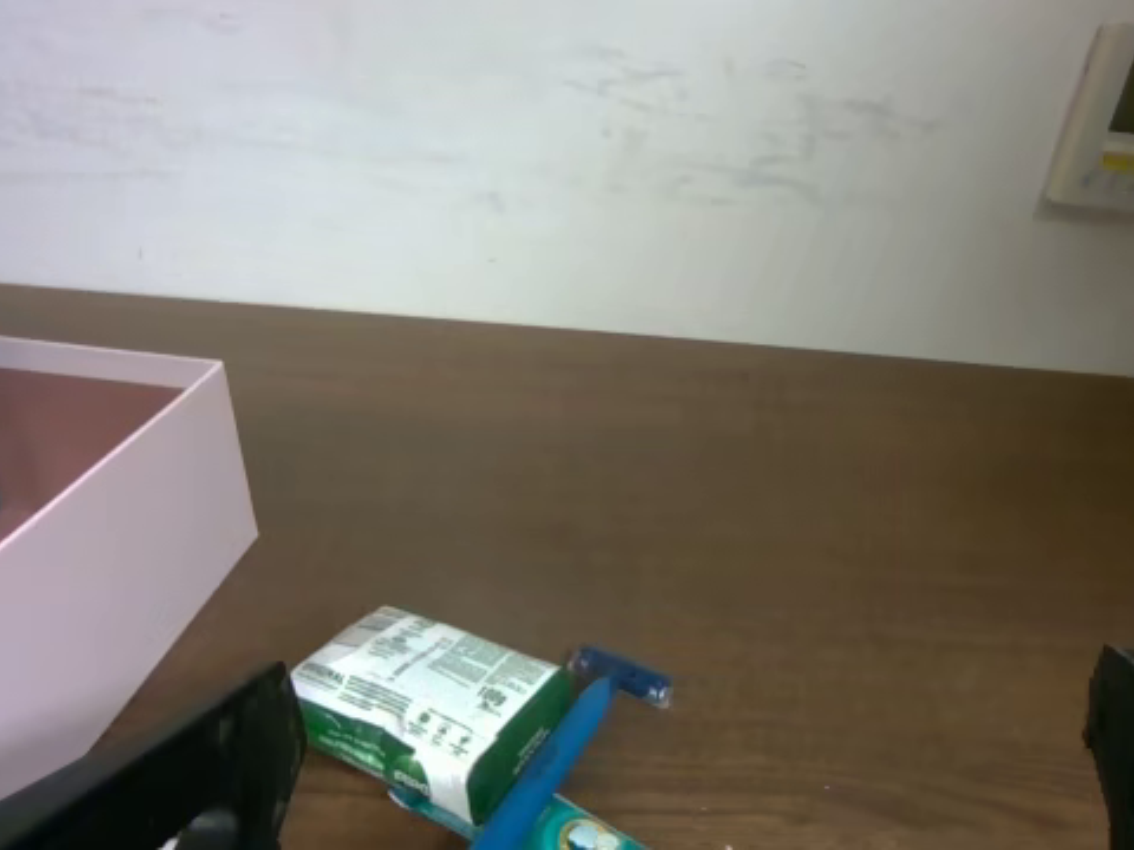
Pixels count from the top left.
Query: Not the length, the width: how wide is the green-and-white box? I need it in centimetres.
Result: 5.3 centimeters
Query: please estimate depth for the green-and-white box
I need it in centimetres.
Result: 24.7 centimeters
